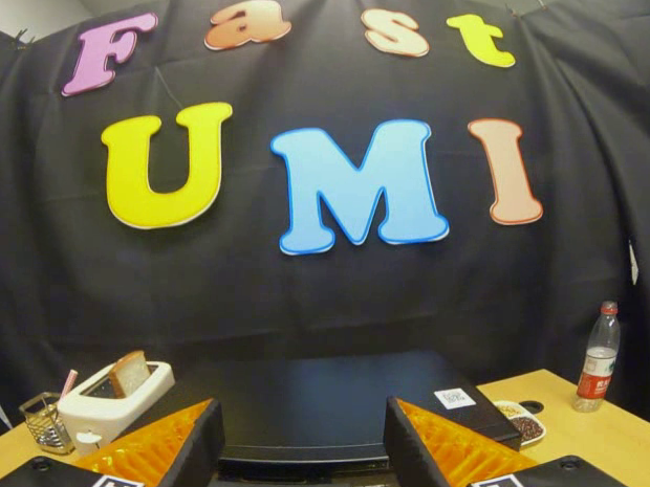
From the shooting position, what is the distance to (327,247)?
26.48 inches

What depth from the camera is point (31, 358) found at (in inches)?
22.88

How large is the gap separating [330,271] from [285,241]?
4.39 inches

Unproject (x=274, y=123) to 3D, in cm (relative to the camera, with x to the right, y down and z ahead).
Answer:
(-10.7, -30.3, 70.2)

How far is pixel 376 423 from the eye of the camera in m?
0.226

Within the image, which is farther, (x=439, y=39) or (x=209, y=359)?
(x=439, y=39)

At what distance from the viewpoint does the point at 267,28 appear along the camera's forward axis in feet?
2.451

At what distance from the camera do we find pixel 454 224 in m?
0.695

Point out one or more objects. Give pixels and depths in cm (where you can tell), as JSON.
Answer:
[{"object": "white pop-up toaster", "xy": [120, 407], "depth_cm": 28.6}, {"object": "wooden table", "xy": [626, 448]}, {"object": "wire basket", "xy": [47, 423]}, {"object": "clear water bottle", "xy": [598, 359]}, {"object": "black toaster oven", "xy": [328, 401], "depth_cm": 27.2}]

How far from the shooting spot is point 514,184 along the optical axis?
71.9 cm

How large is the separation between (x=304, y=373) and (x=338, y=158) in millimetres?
507

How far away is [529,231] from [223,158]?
0.712 m

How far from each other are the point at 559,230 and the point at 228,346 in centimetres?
81.7

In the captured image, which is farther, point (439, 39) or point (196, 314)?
point (439, 39)

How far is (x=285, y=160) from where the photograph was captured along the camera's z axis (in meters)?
0.692

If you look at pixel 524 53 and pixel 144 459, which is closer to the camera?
pixel 144 459

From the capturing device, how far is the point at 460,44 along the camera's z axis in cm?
77.7

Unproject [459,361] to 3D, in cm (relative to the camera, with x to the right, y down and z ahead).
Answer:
(29.4, 28.6, 66.0)
